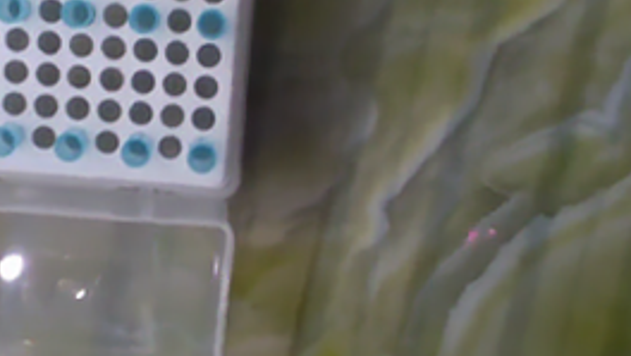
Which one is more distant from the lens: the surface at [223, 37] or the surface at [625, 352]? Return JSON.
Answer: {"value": "surface at [625, 352]"}
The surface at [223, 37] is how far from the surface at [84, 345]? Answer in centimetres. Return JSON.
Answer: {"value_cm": 14.3}
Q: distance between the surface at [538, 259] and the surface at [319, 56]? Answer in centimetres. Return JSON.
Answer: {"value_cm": 11.5}
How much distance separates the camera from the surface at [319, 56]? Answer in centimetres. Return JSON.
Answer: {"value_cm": 40.3}
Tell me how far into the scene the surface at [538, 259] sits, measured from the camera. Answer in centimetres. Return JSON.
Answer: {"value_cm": 42.4}
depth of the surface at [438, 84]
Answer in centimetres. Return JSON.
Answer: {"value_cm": 40.9}
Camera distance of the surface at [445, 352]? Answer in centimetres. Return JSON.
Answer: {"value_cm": 42.6}
